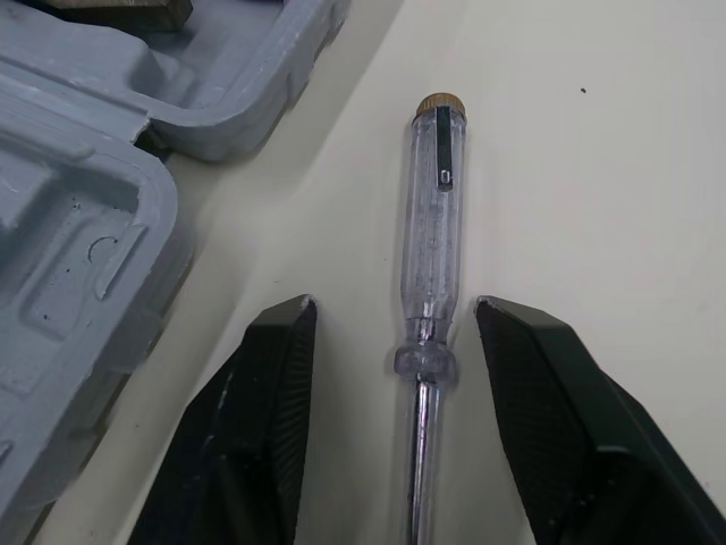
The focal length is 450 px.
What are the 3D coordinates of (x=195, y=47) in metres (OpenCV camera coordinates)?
(-0.044, -0.059, 0.114)

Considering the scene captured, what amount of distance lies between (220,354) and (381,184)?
0.180 feet

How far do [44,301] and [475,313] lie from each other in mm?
93

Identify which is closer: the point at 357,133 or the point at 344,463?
the point at 344,463

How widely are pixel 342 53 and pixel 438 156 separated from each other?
0.043 m

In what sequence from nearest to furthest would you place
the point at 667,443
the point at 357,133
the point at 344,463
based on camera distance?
the point at 667,443 < the point at 344,463 < the point at 357,133

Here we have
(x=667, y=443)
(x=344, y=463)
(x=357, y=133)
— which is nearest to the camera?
(x=667, y=443)

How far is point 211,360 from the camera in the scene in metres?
0.096

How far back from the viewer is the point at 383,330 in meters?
0.099

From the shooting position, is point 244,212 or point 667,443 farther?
point 244,212

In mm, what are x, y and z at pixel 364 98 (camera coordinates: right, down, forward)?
(0, -47, 117)

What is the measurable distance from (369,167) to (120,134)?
0.056 m

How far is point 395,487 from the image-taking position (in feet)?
0.292

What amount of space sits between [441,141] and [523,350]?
54 mm

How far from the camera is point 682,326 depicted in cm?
10.2

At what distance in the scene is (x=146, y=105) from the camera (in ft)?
0.312

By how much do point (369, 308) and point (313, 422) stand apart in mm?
27

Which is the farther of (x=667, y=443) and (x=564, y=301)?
(x=564, y=301)

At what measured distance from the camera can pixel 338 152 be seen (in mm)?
112

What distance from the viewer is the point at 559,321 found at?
85 mm

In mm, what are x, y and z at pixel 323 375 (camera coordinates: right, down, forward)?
(-9, 22, 97)

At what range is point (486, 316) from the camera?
0.096 meters

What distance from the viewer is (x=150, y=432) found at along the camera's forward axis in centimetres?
9.1
